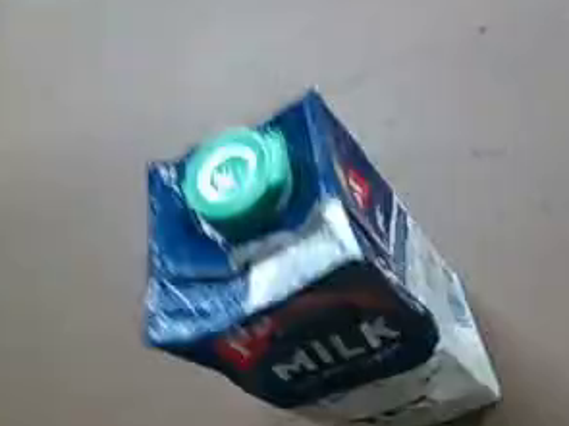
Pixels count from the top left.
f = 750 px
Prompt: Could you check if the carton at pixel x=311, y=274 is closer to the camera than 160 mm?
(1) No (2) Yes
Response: (1) No

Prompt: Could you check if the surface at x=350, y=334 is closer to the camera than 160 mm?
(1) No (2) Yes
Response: (1) No

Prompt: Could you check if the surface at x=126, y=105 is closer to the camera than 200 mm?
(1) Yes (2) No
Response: (2) No

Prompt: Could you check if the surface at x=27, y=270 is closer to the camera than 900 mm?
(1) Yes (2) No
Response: (1) Yes

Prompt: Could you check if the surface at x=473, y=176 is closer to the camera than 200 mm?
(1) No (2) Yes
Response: (1) No

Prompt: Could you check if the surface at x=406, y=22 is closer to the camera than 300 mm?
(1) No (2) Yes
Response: (1) No

